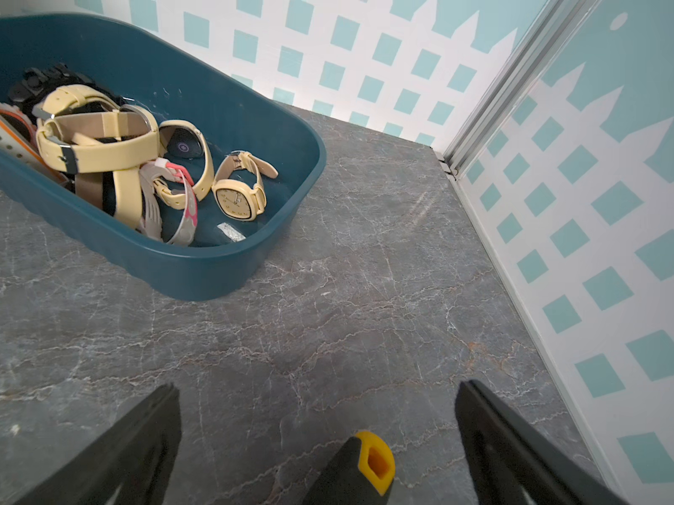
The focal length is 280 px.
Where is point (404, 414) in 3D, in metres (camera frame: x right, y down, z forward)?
(0.042, 0.097, 0.189)

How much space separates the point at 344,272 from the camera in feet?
0.78

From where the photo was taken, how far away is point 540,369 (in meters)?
0.26

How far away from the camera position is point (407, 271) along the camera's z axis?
26.8cm

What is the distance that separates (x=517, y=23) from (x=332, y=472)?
51.8cm

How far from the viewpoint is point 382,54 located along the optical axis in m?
0.39

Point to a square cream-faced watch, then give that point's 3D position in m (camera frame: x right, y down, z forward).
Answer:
[240,195], at (-0.074, -0.040, 0.208)

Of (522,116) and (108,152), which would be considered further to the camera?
(522,116)

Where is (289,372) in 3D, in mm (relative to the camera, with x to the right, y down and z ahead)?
(-30, 70, 177)

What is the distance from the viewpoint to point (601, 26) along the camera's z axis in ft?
1.10

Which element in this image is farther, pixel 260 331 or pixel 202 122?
pixel 202 122

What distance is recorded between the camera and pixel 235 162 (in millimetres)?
257

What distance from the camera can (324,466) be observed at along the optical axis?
6.10 inches

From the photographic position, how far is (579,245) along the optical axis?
32.5cm

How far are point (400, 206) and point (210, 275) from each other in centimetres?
23.6

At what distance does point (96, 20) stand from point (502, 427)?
0.37 meters

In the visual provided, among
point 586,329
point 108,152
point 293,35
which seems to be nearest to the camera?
point 108,152
